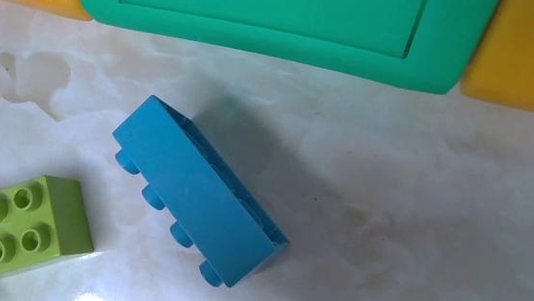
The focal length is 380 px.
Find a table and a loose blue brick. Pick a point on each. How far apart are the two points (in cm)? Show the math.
Table: at (415, 221), depth ≈ 13.1 cm
Loose blue brick: at (200, 207), depth ≈ 11.5 cm
Offset in the image plane ≈ 7.3 cm
Depth offset = 13.1 - 11.5 = 1.6 cm
Total distance = √(offset in the image plane² + depth offset²) = √(7.3² + 1.6²) = 7.5 cm
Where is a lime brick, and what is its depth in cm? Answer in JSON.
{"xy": [18, 225], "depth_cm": 14.2}
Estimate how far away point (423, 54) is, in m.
0.093
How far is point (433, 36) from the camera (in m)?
0.090
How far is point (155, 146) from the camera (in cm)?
11.9
